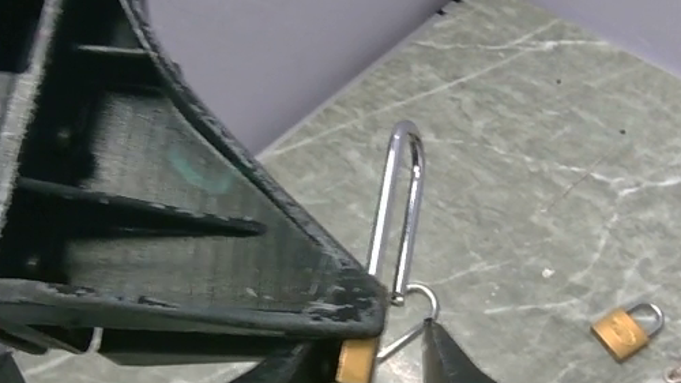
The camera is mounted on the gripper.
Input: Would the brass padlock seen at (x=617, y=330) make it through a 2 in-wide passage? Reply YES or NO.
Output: YES
